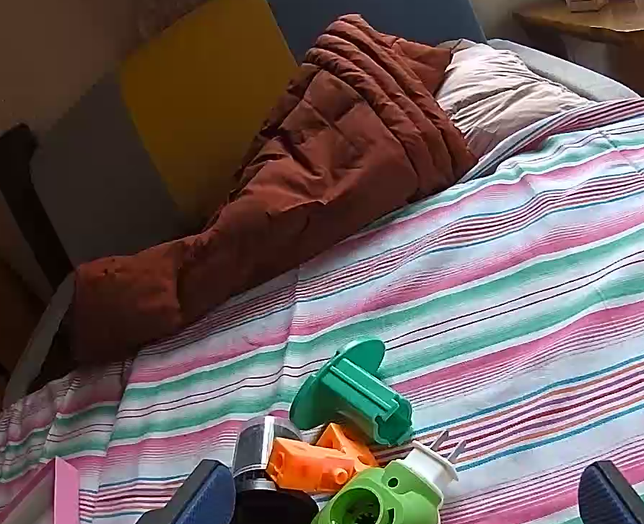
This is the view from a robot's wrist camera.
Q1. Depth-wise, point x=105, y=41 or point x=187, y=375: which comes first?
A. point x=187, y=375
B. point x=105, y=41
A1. A

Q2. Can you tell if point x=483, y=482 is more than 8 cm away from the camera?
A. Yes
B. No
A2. A

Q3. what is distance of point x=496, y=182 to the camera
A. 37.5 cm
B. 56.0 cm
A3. A

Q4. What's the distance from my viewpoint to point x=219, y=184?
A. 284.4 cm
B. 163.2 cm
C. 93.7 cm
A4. C

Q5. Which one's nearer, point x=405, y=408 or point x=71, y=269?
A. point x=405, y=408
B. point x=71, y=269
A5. A

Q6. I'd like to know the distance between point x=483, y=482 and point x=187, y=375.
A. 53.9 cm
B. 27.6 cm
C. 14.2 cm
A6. B

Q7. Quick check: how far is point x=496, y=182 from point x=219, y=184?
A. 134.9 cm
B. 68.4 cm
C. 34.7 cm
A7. B

